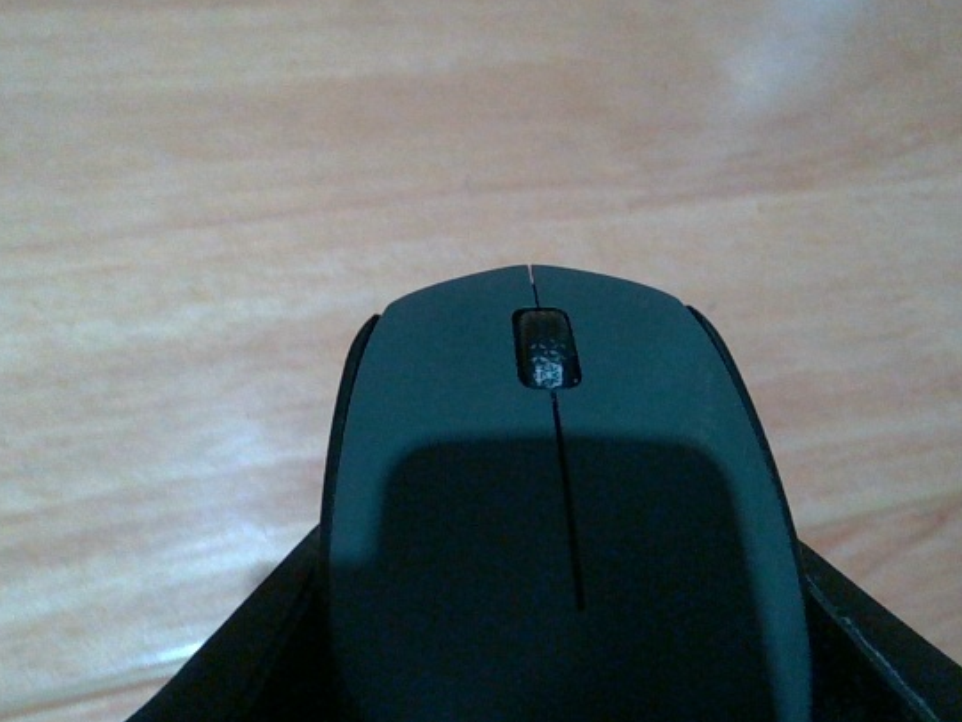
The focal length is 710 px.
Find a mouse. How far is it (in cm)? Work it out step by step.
Position in the image: (562, 575)
Edge pixels: (320, 535), (793, 533)
Apparent size = sqrt((793 - 320)^2 + (535 - 533)^2) = 473 px
Real size: about 5.5 cm
Distance from the camera = focal length * real size / apparent size = 710 * 5.5 / 473 = 8.3 cm
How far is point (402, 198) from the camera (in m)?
0.14
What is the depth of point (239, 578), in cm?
10.6
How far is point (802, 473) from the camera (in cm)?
12.6
